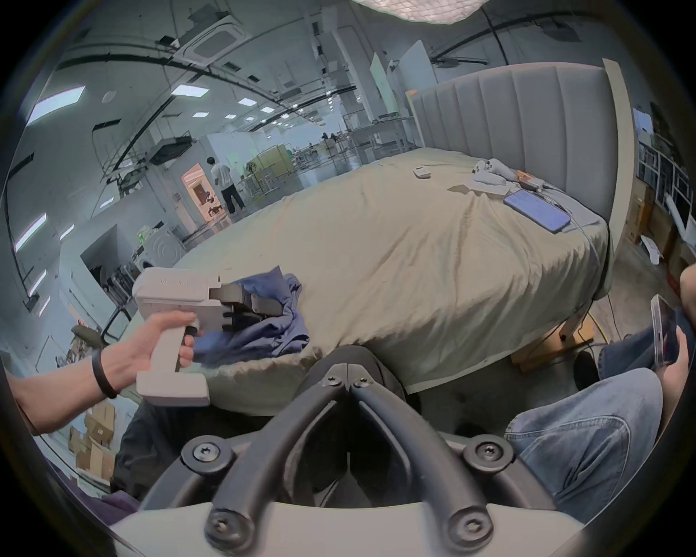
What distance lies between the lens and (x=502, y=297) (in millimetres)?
228

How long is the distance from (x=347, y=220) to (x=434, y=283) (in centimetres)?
34.1

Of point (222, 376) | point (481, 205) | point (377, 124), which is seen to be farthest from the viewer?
point (377, 124)

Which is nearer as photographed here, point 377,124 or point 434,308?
point 434,308

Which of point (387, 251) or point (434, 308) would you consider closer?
point (434, 308)

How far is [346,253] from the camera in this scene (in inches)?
16.65

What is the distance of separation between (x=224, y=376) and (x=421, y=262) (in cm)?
38.5

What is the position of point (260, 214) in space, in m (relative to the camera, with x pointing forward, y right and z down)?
(1.066, -0.497, -0.366)

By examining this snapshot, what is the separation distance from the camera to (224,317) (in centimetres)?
27.0

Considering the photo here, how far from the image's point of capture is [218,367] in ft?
0.96

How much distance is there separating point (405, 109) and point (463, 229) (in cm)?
388.6

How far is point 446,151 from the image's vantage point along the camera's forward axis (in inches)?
31.54

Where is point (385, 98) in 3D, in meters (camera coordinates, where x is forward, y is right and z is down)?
(3.066, 0.762, -3.632)

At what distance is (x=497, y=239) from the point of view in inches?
11.56

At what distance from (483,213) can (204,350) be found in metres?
0.62

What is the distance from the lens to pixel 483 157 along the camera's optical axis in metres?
0.60

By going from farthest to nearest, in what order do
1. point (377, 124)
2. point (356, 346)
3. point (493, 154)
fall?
point (377, 124)
point (493, 154)
point (356, 346)

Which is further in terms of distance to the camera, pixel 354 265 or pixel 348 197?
pixel 348 197

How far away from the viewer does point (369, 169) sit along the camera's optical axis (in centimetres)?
97.8

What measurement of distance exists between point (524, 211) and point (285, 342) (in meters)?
0.52

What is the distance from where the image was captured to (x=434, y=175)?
61.1 centimetres

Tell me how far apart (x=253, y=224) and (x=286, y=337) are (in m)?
0.84

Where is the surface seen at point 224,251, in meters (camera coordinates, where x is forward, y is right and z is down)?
(0.790, -0.536, -0.121)
